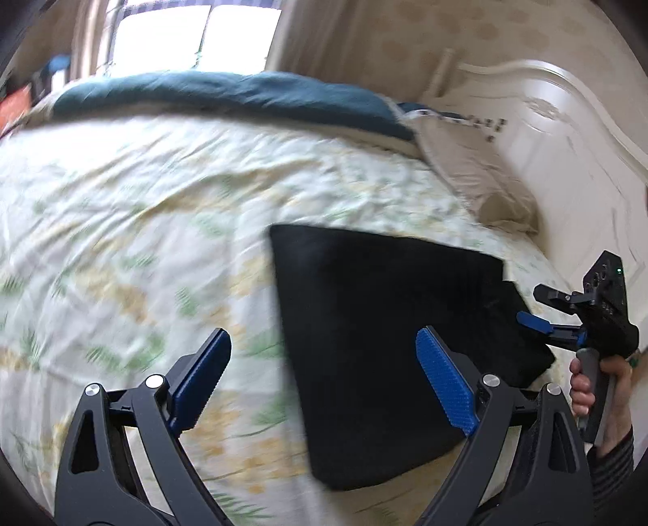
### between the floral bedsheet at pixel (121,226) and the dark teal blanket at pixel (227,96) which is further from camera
The dark teal blanket

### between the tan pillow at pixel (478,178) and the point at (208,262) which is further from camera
The tan pillow at pixel (478,178)

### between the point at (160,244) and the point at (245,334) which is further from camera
The point at (160,244)

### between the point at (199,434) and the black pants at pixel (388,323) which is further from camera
The black pants at pixel (388,323)

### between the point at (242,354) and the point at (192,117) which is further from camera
The point at (192,117)

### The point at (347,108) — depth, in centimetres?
65.0 centimeters

